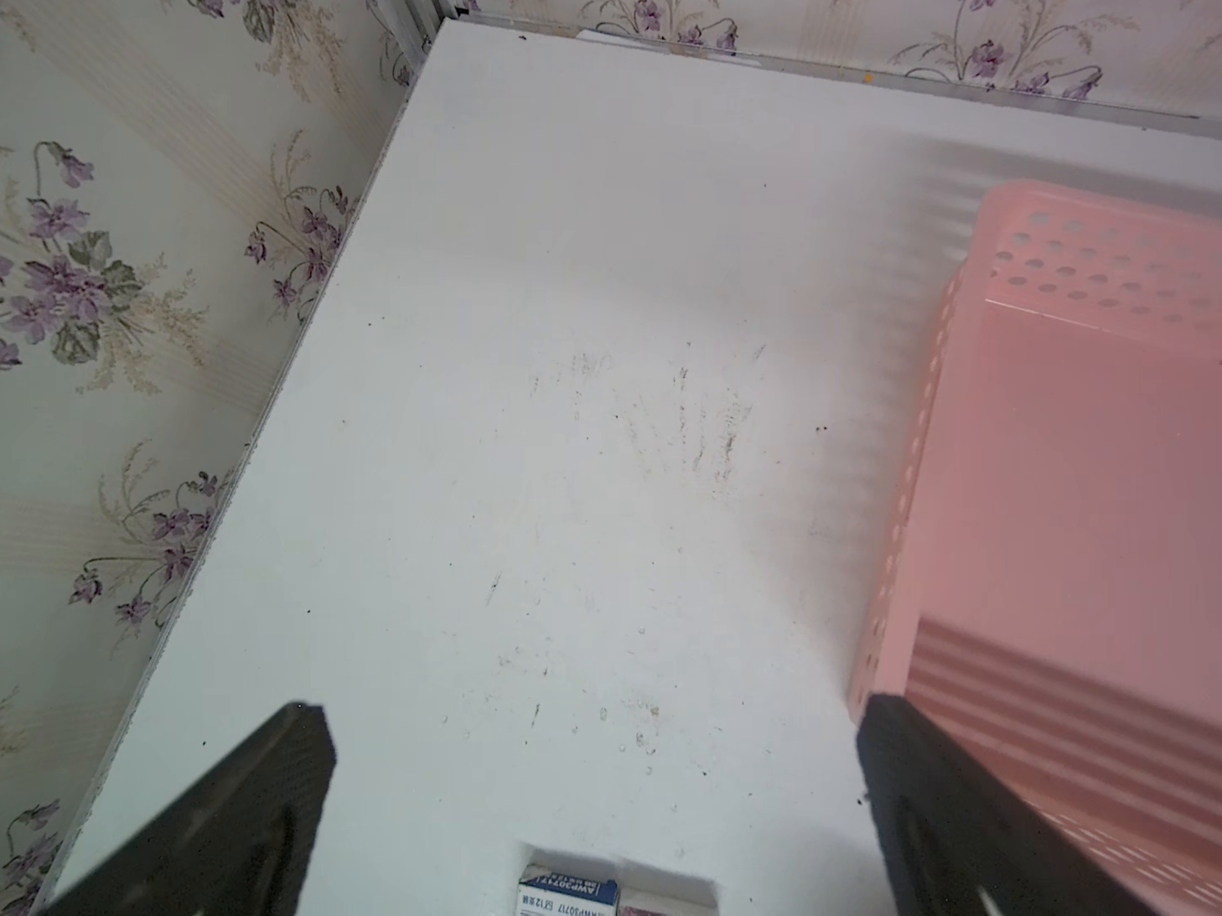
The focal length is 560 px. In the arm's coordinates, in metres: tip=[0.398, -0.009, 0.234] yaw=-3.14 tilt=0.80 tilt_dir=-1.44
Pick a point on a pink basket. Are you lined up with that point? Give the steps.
Pink basket: pixel (1139, 610)
Spot straight below the gripper: (651, 643)
Gap right in the picture ≈ 0.240 m
Gap up in the picture ≈ 0.015 m
Picture right, in the arm's axes = (cos(yaw), sin(yaw)) = (cos(-3.14), sin(-3.14)) = (-1.000, -0.002)
Picture up, in the arm's axes = (-sin(yaw), cos(yaw)) = (0.002, -1.000)
Move = gap right * picture right + gap up * picture up = 0.240 * (-1.000, -0.002) + 0.015 * (0.002, -1.000) = (-0.240, -0.015) m
Target = tip + move = (0.398, -0.009) + (-0.240, -0.015) = (0.158, -0.024) m
Length of the move = sqrt((-0.240)^2 + (-0.015)^2) = 0.240 m
Lined up (within 0.02 m)? 0.240 >= 0.02, so no
